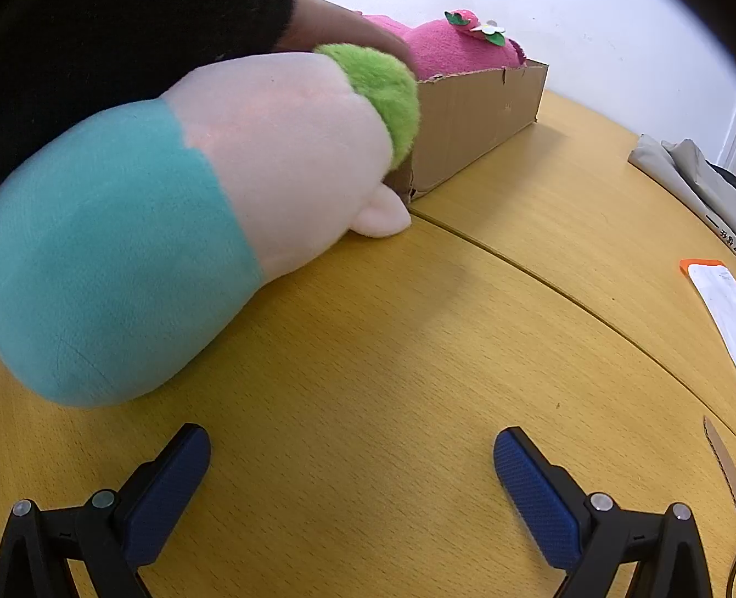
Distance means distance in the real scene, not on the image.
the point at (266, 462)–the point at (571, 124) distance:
0.592m
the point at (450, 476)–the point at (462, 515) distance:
0.015m
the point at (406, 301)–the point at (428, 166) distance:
0.093m
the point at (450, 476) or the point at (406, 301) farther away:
the point at (406, 301)
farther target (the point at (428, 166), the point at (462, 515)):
the point at (428, 166)
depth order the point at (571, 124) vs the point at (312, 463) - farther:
the point at (571, 124)
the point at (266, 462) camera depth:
0.104m
